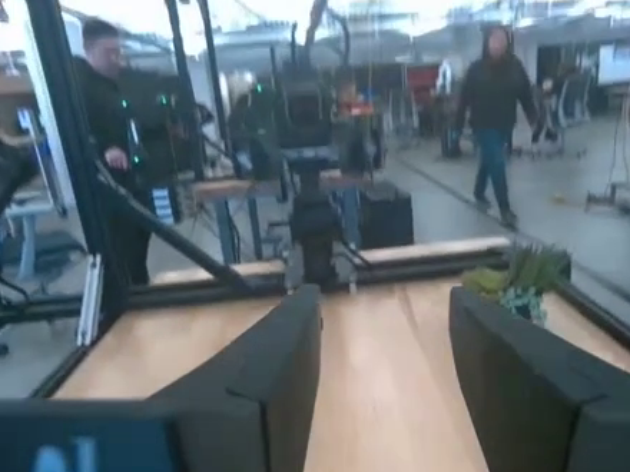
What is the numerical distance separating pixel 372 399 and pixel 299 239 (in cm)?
34.2

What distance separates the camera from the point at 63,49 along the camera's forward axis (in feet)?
2.20

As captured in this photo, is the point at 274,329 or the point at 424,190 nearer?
the point at 274,329

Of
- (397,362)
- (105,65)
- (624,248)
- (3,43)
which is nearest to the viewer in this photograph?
(397,362)

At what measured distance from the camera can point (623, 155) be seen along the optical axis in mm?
3864

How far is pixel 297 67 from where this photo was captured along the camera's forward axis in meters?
0.59

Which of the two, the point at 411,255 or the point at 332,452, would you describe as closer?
the point at 332,452

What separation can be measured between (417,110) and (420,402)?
12.925ft

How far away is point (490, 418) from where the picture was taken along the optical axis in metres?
0.08

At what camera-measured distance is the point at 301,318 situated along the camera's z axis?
0.09 metres

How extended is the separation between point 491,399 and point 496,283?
52.7 cm

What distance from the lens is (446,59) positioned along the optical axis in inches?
158.07

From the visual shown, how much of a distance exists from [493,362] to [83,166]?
29.65 inches

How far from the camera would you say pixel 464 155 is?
4172 mm

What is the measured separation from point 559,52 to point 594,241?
1.95 metres

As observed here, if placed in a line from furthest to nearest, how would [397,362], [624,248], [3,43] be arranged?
[3,43] → [624,248] → [397,362]

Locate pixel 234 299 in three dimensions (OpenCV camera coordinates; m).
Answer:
(-0.136, 0.108, 0.798)

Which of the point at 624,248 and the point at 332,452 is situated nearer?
the point at 332,452

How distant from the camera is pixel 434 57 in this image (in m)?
4.01

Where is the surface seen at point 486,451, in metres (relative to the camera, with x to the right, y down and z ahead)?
(0.033, 0.041, 0.086)

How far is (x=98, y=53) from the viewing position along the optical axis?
76.14 inches

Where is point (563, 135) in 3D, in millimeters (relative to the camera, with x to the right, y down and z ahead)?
(2282, -926, 4162)

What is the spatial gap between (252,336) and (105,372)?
24.27 inches
